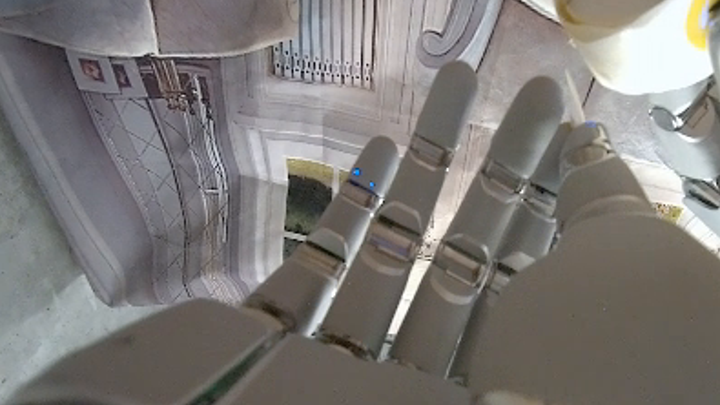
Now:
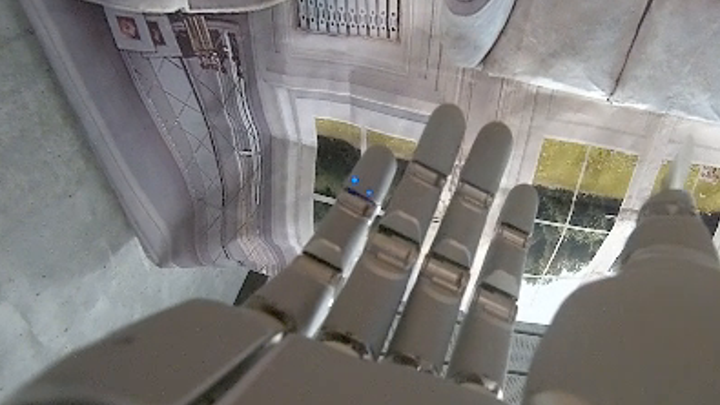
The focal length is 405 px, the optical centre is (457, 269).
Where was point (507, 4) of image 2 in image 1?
[476, 58]
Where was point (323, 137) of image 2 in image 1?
[294, 176]
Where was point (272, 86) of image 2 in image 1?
[243, 128]
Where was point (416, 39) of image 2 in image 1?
[389, 87]
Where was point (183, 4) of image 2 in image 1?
[152, 49]
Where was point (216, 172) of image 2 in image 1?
[178, 210]
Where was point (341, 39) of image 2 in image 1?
[316, 86]
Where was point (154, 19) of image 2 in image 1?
[120, 62]
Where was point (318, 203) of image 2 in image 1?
[287, 240]
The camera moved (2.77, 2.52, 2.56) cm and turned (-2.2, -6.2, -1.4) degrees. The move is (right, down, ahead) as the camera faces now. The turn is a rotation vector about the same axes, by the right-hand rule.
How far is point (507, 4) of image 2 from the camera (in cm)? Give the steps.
Same point in image 1: (476, 58)
Lens distortion: small, but non-square pixels can throw off triangulation
Depth by eye ~ 51.3 cm
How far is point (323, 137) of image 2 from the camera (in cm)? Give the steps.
Same point in image 1: (294, 176)
Lens distortion: small, but non-square pixels can throw off triangulation
Depth by eye ~ 65.0 cm
